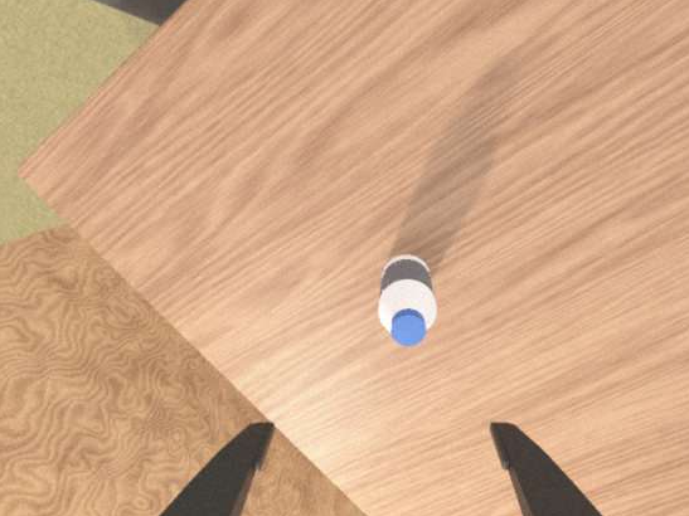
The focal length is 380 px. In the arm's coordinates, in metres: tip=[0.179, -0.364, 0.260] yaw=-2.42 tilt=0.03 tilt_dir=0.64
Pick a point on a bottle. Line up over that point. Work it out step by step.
Bottle: pixel (407, 300)
Where the gripper would land: (392, 228)
Offset right in the image ≈ 0.015 m
Offset up in the image ≈ -0.037 m
Image right, in the arm's axes = (cos(yaw), sin(yaw)) = (cos(-2.42), sin(-2.42)) = (-0.751, -0.661)
Image up, in the arm's axes = (-sin(yaw), cos(yaw)) = (0.661, -0.751)
Move = offset right · image right + offset up · image up = 0.015 · (-0.751, -0.661) + (-0.037) · (0.661, -0.751) = (-0.036, 0.018) m
Goal = tip + move = (0.179, -0.364) + (-0.036, 0.018) = (0.143, -0.346) m
Distance to move = √((-0.036)² + 0.018²) = 0.040 m
Lined up before the move (within 0.02 m)? 0.040 ≥ 0.02, so no
